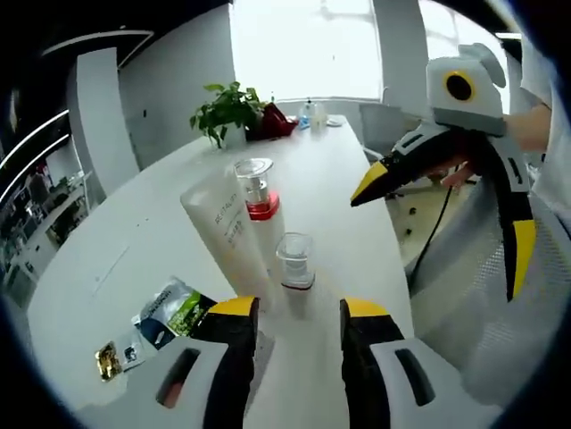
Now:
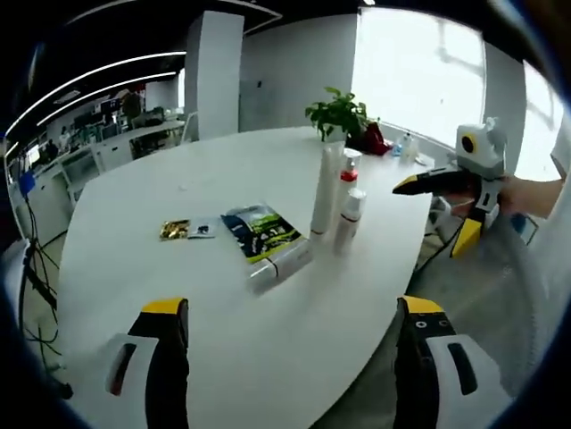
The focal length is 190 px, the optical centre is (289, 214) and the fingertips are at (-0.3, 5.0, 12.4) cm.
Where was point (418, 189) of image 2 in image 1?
[394, 185]
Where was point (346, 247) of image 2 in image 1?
[310, 308]
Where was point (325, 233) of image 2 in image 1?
[270, 303]
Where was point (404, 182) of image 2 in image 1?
[367, 183]
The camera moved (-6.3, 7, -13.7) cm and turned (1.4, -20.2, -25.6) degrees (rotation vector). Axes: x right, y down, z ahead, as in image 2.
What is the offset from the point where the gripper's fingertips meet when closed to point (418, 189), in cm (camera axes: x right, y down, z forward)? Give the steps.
Match in image 1: (394, 185)
Lens distortion: too large to triangulate
Depth by eye ≈ 24.8 cm
Right of the camera ≈ 20.6 cm
Down from the camera ≈ -3.9 cm
Offset = (right, down, depth) - fingertips = (20.6, -3.9, 24.8) - (-0.3, 5.0, 12.4) = (20.9, -8.9, 12.4) cm
Between the fingers? no
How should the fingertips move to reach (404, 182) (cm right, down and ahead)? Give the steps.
Match in image 1: (367, 183)
Lens distortion: too large to triangulate
Depth by eye ≈ 25.8 cm
Right of the camera ≈ 18.3 cm
Down from the camera ≈ -5.0 cm
Offset = (right, down, depth) - fingertips = (18.3, -5.0, 25.8) - (-0.3, 5.0, 12.4) = (18.6, -10.0, 13.4) cm
Between the fingers? no
